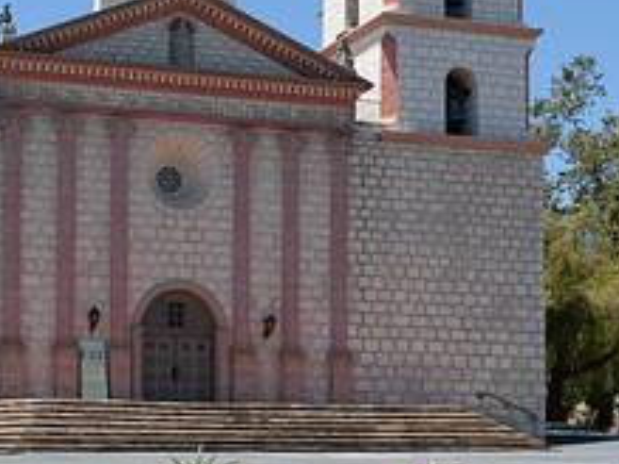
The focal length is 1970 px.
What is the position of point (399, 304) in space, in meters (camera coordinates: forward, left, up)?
(39.18, -1.76, -1.41)

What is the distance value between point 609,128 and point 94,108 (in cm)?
3002

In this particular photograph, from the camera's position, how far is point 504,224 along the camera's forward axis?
40523mm

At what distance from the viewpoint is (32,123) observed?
36.5 meters

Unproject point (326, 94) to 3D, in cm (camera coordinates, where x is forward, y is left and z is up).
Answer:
(3895, -33, 270)

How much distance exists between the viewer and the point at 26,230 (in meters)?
36.2

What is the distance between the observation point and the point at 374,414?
3768cm

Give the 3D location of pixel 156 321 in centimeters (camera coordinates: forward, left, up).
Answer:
(3760, 291, -170)

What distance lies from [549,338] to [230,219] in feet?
38.3

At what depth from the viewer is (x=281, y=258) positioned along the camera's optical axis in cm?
3829

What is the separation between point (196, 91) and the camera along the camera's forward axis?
3786cm

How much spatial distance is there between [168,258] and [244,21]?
4948 mm

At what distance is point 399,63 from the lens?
40.5 metres

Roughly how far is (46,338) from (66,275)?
3.96ft

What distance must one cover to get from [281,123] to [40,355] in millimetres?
6626

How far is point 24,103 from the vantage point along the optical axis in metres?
36.4

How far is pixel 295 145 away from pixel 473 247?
170 inches

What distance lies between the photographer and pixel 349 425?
37005 mm
